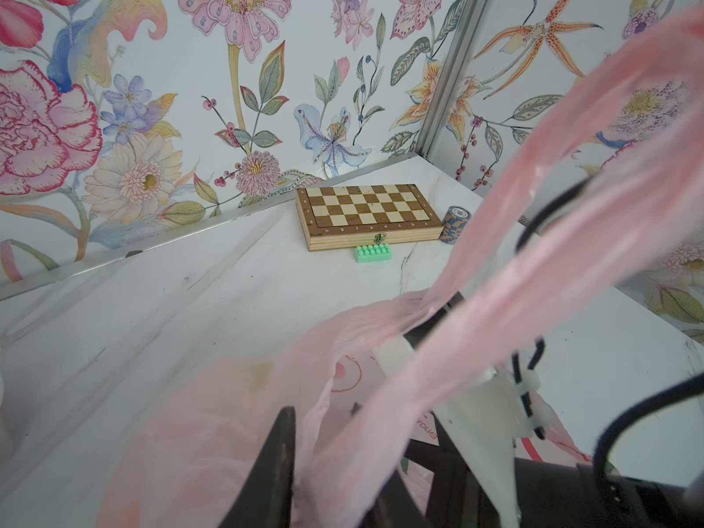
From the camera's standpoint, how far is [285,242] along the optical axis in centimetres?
47.0

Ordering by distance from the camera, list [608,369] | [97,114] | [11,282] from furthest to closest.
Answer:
[608,369] → [11,282] → [97,114]

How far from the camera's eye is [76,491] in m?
0.233

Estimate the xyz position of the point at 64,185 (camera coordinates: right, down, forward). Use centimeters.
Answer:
(-36.1, -9.1, 33.3)

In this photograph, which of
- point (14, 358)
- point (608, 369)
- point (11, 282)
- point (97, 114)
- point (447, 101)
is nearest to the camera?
point (14, 358)

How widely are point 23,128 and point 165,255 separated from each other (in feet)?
0.637

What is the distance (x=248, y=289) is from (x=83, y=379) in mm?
195

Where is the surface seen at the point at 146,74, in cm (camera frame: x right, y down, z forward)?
(-25.0, -21.6, 33.0)

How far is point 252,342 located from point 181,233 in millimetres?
228

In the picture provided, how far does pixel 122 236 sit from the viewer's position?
0.416m

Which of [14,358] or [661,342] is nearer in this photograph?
[14,358]

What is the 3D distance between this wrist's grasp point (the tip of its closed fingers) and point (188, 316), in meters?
0.325

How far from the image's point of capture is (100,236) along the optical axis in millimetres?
395

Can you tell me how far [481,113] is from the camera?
0.687 m

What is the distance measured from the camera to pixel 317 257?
0.462 metres

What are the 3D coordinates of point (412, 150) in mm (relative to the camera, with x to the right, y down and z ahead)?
(158, -285, 808)

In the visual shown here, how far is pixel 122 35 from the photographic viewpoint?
0.296 meters

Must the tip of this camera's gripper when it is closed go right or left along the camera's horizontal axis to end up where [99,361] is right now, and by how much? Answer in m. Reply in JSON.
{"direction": "left", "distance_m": 0.266}

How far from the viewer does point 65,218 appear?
354 mm

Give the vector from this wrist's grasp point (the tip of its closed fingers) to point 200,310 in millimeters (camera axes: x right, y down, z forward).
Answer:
(-186, 7, 266)

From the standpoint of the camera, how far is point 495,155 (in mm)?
698

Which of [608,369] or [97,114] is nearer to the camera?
[97,114]

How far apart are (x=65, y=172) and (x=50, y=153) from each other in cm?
2.4

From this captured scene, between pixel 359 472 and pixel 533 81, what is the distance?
73.5cm

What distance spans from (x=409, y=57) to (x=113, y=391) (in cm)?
70.3

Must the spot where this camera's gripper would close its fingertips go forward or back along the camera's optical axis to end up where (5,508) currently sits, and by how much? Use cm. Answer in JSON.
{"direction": "forward", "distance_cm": 12.0}
